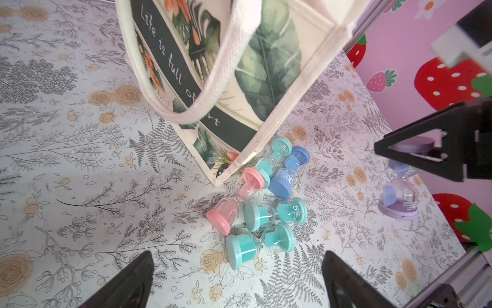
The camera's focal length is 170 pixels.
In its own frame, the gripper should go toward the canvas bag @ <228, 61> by 0.9 cm left and 9.1 cm up.
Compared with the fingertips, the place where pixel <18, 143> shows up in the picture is higher.
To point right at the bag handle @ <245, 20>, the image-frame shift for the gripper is up.
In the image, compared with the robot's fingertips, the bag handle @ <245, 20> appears higher.
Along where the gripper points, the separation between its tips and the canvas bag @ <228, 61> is 7.8 cm.
